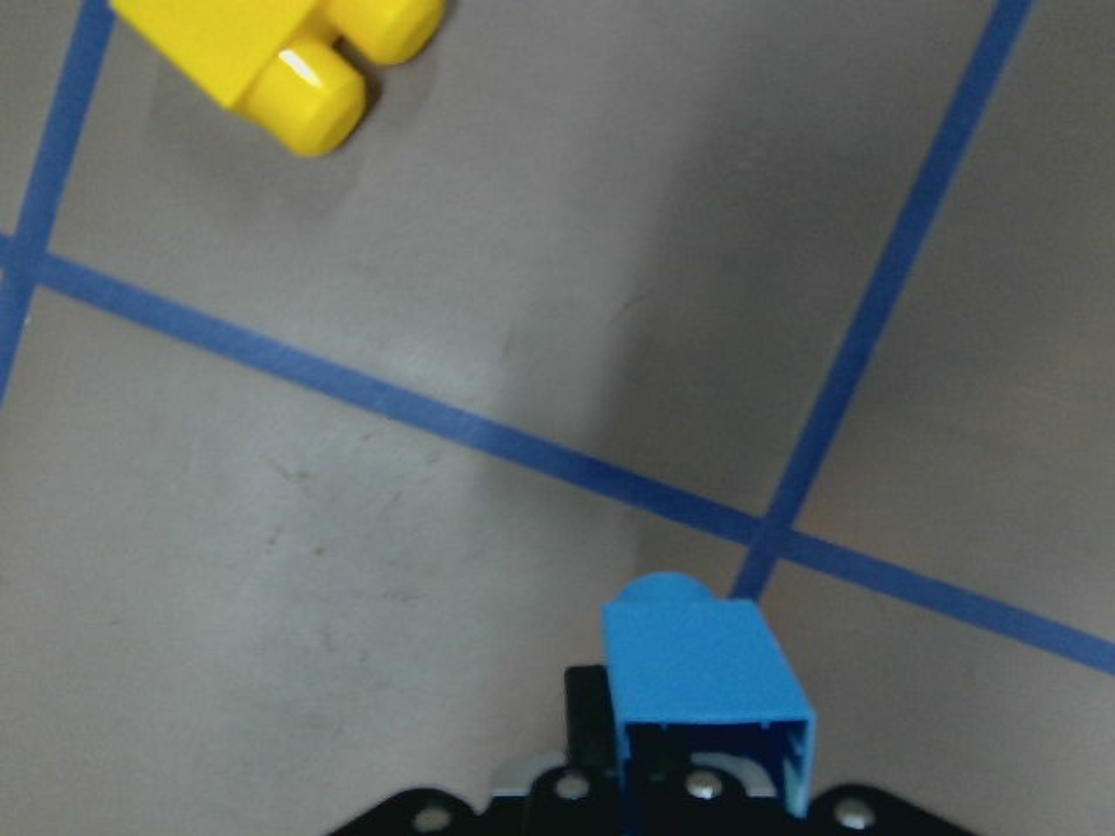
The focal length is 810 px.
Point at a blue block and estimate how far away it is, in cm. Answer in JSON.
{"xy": [699, 666], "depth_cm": 12.7}
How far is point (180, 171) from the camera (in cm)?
23.4
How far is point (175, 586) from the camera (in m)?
0.25
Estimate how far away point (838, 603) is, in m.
0.26
